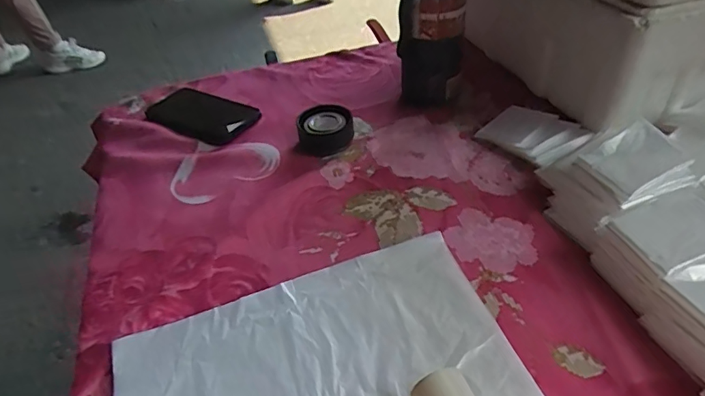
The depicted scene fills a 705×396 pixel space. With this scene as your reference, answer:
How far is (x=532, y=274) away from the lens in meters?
0.459

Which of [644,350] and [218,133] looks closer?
[644,350]

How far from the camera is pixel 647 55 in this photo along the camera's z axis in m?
0.495

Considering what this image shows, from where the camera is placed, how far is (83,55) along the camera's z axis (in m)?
1.537

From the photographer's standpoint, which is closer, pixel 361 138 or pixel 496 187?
pixel 496 187

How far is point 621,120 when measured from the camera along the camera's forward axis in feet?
1.779

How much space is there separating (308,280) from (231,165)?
200mm

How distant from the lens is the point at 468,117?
617mm

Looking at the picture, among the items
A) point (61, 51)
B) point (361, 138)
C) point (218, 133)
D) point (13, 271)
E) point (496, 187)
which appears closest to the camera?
point (496, 187)

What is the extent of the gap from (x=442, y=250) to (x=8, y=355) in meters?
1.116

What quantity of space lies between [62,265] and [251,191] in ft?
3.231

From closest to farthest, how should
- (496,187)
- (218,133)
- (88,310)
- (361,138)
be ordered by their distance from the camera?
(88,310), (496,187), (361,138), (218,133)

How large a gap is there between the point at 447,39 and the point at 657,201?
28.8 centimetres

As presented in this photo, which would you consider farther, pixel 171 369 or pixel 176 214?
pixel 176 214

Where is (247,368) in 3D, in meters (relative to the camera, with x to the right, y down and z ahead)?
(-0.083, 0.136, 0.404)

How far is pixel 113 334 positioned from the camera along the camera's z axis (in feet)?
1.436

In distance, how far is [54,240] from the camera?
131.9 cm

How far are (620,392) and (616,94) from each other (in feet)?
1.000

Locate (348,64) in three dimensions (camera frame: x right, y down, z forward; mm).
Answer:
(-6, -194, 737)

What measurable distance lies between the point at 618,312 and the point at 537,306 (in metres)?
0.064

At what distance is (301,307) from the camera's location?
1.438 ft

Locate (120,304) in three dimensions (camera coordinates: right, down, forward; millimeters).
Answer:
(-212, 98, 464)

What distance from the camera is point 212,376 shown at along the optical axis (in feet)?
1.307
